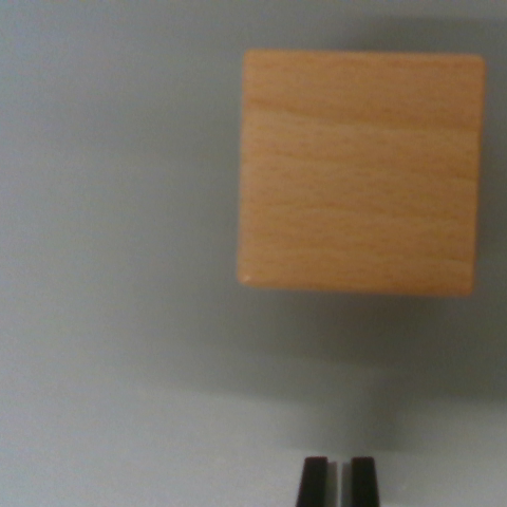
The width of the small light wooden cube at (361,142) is 44 millimeters.
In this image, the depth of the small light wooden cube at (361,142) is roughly 119 millimeters.
